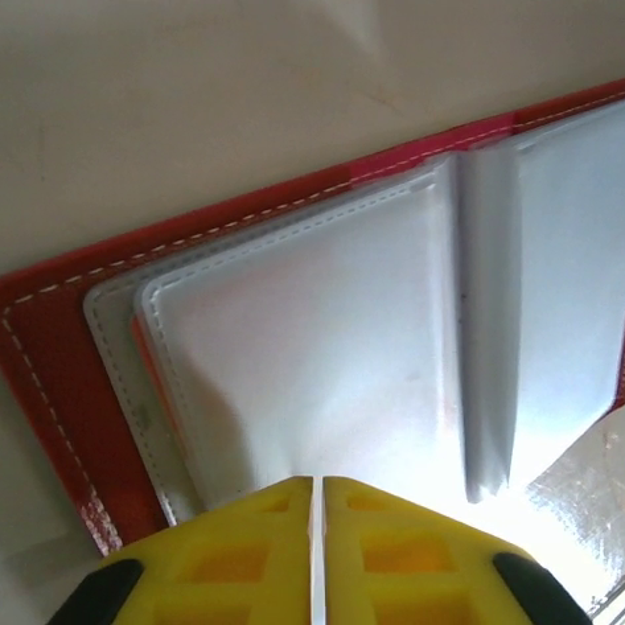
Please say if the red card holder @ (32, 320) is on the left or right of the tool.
Easy: left.

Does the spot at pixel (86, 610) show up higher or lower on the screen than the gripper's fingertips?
In the 2D image, the spot at pixel (86, 610) appears lower than the gripper's fingertips.

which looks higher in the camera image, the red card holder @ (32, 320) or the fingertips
The red card holder @ (32, 320) is higher in the camera image.

